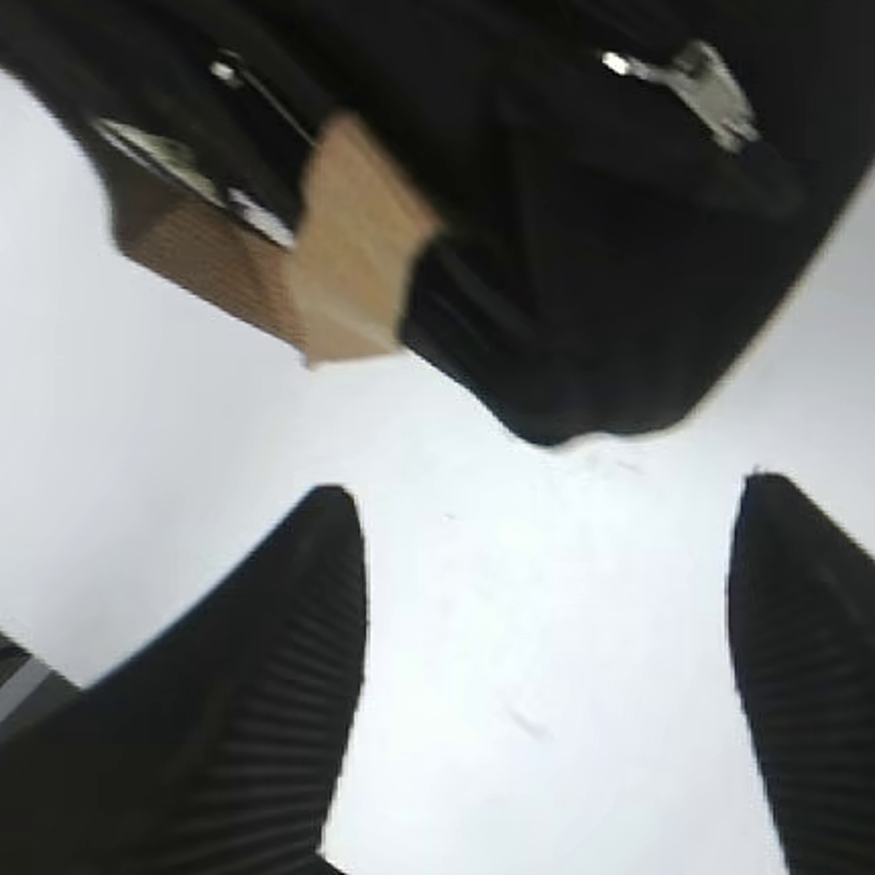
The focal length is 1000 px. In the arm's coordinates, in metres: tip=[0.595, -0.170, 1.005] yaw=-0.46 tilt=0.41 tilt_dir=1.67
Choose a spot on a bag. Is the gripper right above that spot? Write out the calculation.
Bag: pixel (637, 100)
Going straight down, the gripper lands at: (682, 374)
Error right in the image ≈ -0.012 m
Error up in the image ≈ 0.085 m
Image right, in the arm's axes = (cos(yaw), sin(yaw)) = (cos(-0.46), sin(-0.46)) = (0.896, -0.444)
Image up, in the arm's axes = (-sin(yaw), cos(yaw)) = (0.444, 0.896)
Move = error right × image right + error up × image up = -0.012 × (0.896, -0.444) + 0.085 × (0.444, 0.896) = (0.027, 0.081) m
Goal = tip + move = (0.595, -0.170) + (0.027, 0.081) = (0.622, -0.089) m
Length of the move = √(0.027² + 0.081²) = 0.085 m
Lined up (within 0.02 m)? 0.085 ≥ 0.02, so no
